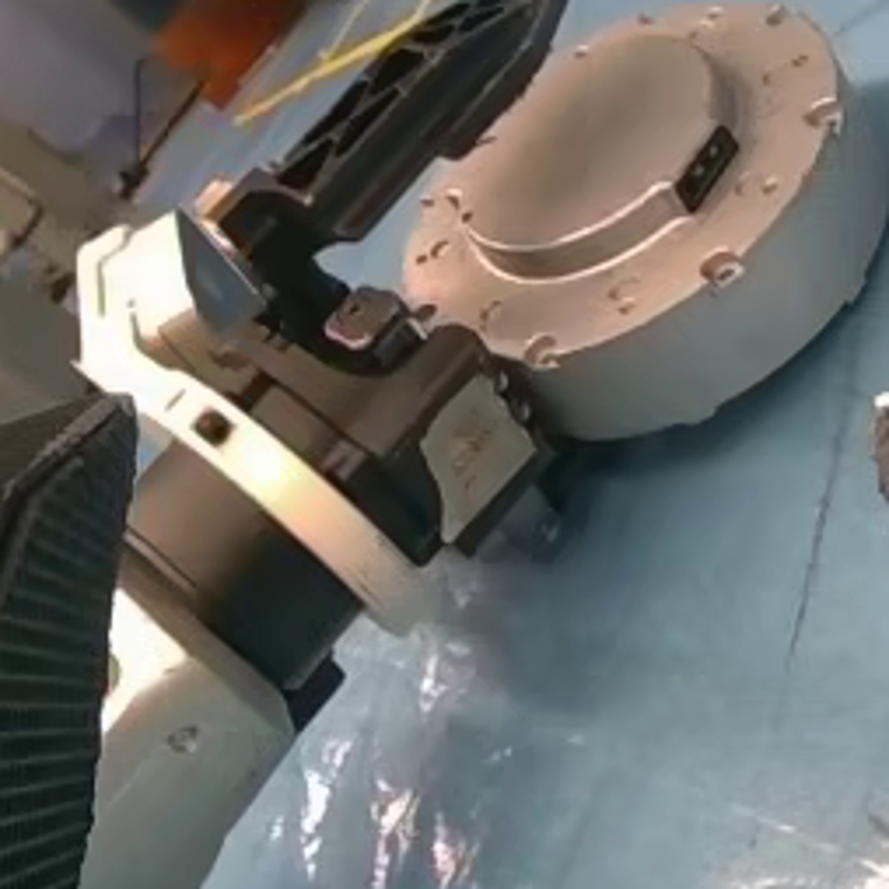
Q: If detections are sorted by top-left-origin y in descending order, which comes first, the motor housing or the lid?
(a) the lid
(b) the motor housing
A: (b) the motor housing
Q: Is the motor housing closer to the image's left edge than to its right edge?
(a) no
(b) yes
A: (a) no
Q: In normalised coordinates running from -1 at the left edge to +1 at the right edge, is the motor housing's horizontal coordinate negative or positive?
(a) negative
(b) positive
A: (b) positive
